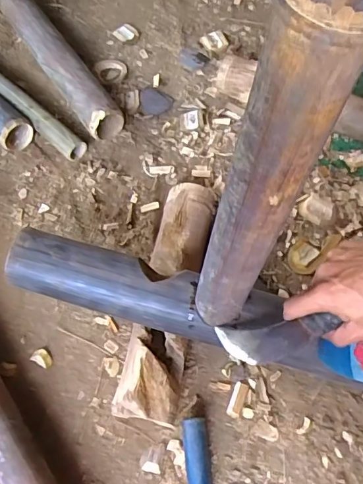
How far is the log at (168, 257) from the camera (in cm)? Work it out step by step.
Opposite edges: (195, 184), (142, 420)
Real size ≈ 31.6 cm
Apparent size = √((195 − 142)² + (420 − 184)²) = 242 px
Focal length ≈ 450 px
Depth = focal length × real size ÷ apparent size = 450 × 31.6 ÷ 242 = 58.8 cm
